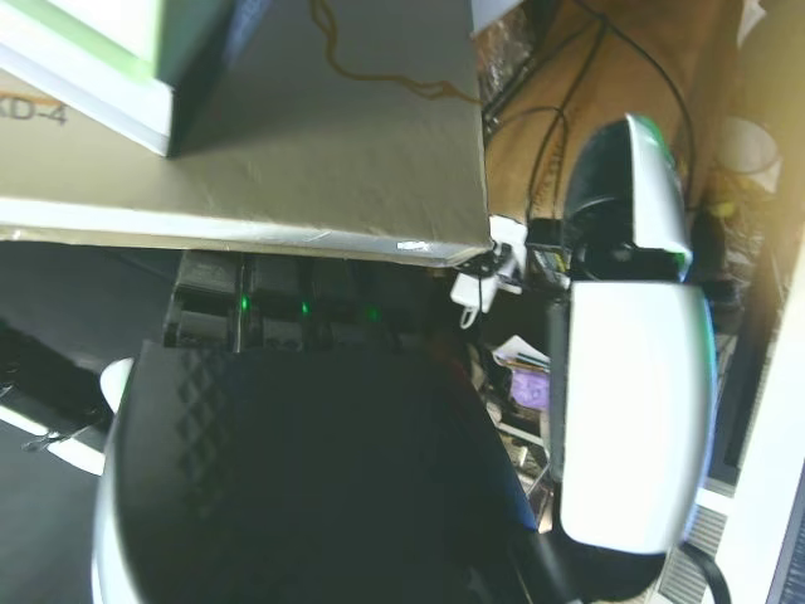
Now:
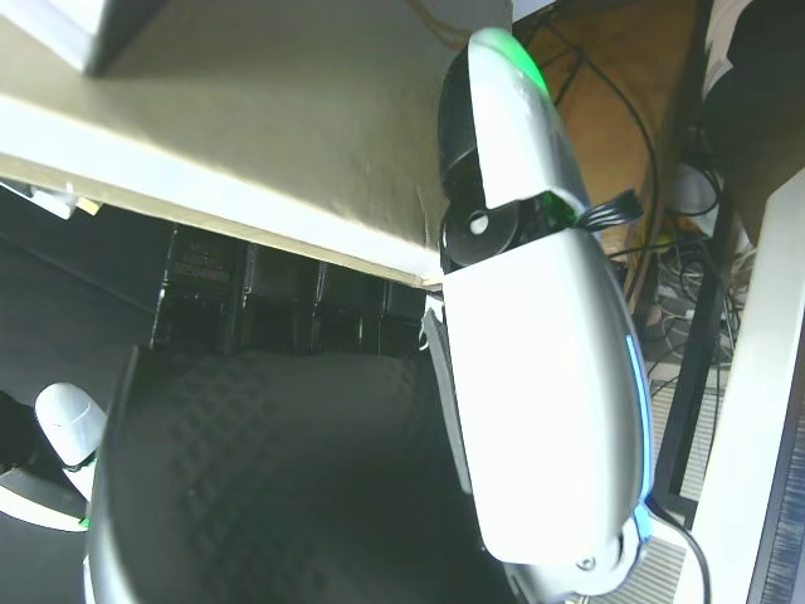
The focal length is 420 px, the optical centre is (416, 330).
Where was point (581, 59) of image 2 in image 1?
[605, 26]
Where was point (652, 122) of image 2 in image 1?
[682, 82]
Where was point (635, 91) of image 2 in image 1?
[664, 52]
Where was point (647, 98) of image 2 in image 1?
[676, 58]
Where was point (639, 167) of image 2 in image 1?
[669, 131]
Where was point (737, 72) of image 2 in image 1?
[771, 17]
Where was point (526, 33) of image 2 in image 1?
[551, 8]
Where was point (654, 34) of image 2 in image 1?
out of view
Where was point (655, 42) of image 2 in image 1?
out of view
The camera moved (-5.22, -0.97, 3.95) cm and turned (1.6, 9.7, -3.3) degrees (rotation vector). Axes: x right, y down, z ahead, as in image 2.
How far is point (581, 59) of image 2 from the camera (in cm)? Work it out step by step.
Same point in image 1: (605, 26)
Lens distortion: too large to triangulate
Estimated depth ~ 67.2 cm
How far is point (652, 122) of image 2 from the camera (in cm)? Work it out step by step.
Same point in image 1: (682, 82)
Lens distortion: too large to triangulate
Estimated depth ~ 59.1 cm
